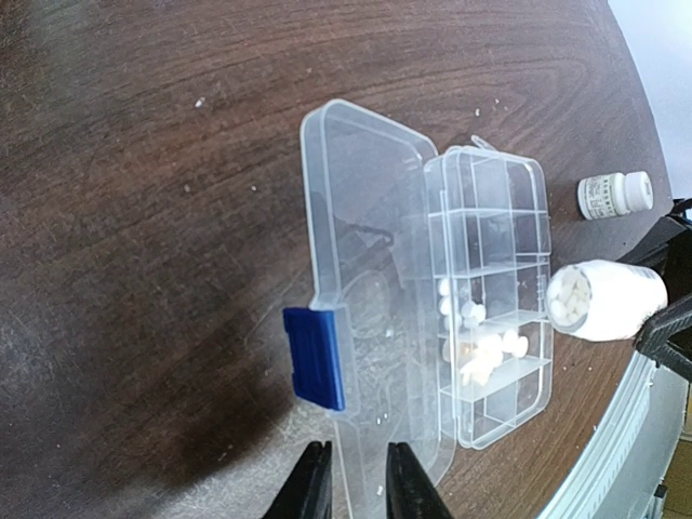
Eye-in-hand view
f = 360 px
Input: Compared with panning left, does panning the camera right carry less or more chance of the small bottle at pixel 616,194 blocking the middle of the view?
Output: More
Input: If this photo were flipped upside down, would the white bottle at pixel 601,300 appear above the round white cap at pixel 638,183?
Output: Yes
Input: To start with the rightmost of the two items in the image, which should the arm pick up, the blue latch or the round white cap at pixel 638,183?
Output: The round white cap
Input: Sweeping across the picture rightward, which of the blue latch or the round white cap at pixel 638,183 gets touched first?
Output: The blue latch
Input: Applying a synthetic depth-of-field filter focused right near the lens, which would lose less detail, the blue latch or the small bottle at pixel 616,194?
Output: The blue latch
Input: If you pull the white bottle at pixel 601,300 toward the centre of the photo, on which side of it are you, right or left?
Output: Left
